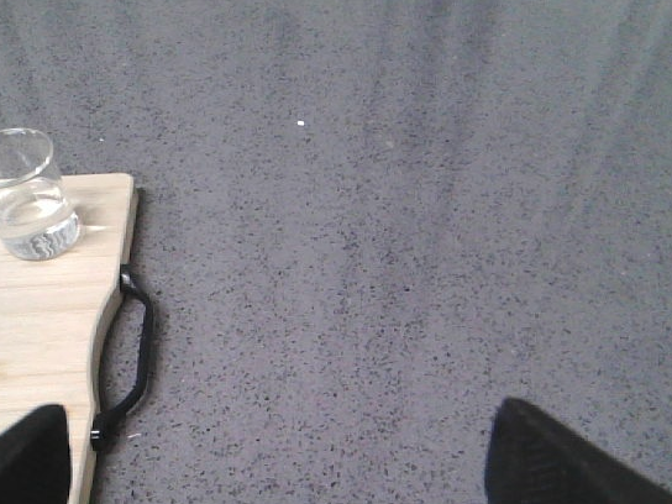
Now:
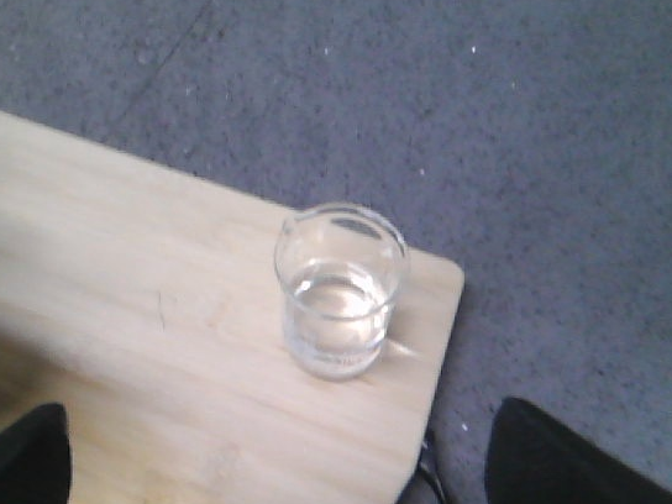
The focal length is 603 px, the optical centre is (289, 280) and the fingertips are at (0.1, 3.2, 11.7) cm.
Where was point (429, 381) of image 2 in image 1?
[117, 238]
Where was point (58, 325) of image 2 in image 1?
out of view
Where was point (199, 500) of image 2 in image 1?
out of view
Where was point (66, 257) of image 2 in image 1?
out of view
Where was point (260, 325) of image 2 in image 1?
out of view
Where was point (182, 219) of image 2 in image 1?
out of view
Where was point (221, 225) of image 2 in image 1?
out of view
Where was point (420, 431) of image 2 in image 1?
[116, 264]
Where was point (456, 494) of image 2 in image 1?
[156, 297]
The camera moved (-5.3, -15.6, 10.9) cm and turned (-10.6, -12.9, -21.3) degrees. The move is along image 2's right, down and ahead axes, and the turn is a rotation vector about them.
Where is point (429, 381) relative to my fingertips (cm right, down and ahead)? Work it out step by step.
Same point in image 1: (117, 238)
Lens distortion: small
Corrected for the turn = (117, 238) rotated by (10.6, 12.9, 21.3) degrees = (298, 93)
Disparity in y = 93 - 381 = -288 px
Pixels from centre = 93 - 280 = -187 px
Depth = (focal length * move down - pixels from centre * move ahead) / disparity = (603 * (-15.6) - (-187) * 10.9) / (-288) = (-9406.8 - (-2038.3)) / (-288) = -7368.5 / (-288) = 25.6 cm
Right of the camera = (x - centre x) * depth / focal length = (429 - 289) * 25.6 / 603 = 5.9 cm
Down from the camera = (y - centre y) * depth / focal length = (381 - 280) * 25.6 / 603 = 4.3 cm
Offset = (right, down, depth) - fingertips = (5.9, 4.3, 25.6) - (0.1, 3.2, 11.7) = (5.8, 1.1, 13.9) cm
Would closing now pinch that exact spot? no
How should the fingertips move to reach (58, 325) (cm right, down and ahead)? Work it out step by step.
Same point in image 1: out of view, so can't triangulate
Depth by eye: about 26.7 cm
Right of the camera = (x - centre x) * depth / focal length = (58 - 289) * 26.7 / 603 = -10.2 cm
Down from the camera = (y - centre y) * depth / focal length = (325 - 280) * 26.7 / 603 = 2.0 cm
Offset = (right, down, depth) - fingertips = (-10.2, 2.0, 26.7) - (0.1, 3.2, 11.7) = (-10.3, -1.2, 15.0) cm
Would closing now pinch that exact spot? no
